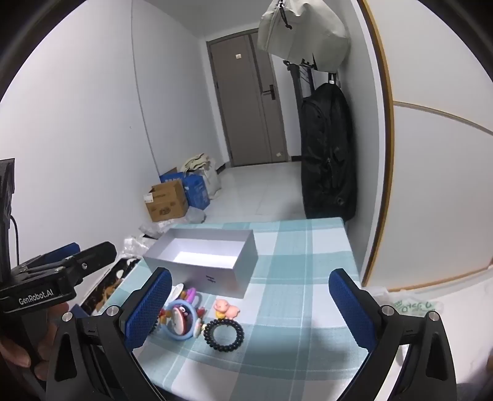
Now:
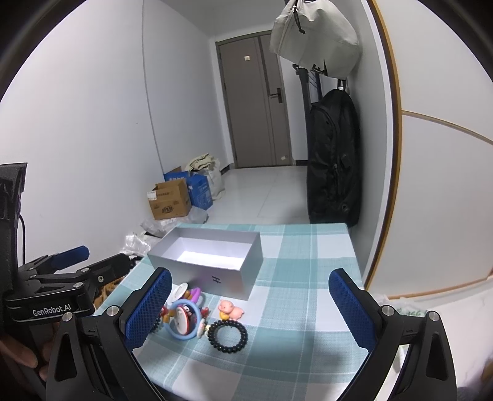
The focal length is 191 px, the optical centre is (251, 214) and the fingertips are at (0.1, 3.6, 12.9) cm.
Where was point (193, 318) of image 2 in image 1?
[190, 318]
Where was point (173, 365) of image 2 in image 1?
[172, 366]
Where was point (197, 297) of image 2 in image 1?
[192, 297]
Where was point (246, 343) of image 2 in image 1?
[242, 342]
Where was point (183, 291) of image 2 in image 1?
[179, 291]
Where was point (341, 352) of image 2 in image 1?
[338, 348]
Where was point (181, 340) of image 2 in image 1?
[178, 340]
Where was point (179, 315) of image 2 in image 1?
[175, 316]
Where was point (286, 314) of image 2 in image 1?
[282, 311]
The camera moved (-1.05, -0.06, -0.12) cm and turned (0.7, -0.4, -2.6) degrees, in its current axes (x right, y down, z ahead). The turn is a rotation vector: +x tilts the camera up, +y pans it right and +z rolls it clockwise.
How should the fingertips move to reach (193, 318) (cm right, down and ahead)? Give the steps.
Same point in image 1: (190, 318)
Lens distortion: too large to triangulate
Depth by eye ≈ 22.1 cm
Right of the camera ≈ -7.7 cm
Down from the camera ≈ 14.1 cm
Offset = (right, down, depth) - fingertips = (-7.7, 14.1, 22.1) - (0.1, 3.6, 12.9) = (-7.8, 10.5, 9.2) cm
Between the fingers? no
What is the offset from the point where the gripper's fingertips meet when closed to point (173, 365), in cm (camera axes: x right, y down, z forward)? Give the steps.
Same point in image 1: (172, 366)
Lens distortion: too large to triangulate
Depth by eye ≈ 16.6 cm
Right of the camera ≈ -9.7 cm
Down from the camera ≈ 18.9 cm
Offset = (right, down, depth) - fingertips = (-9.7, 18.9, 16.6) - (0.1, 3.6, 12.9) = (-9.8, 15.3, 3.7) cm
Between the fingers? no
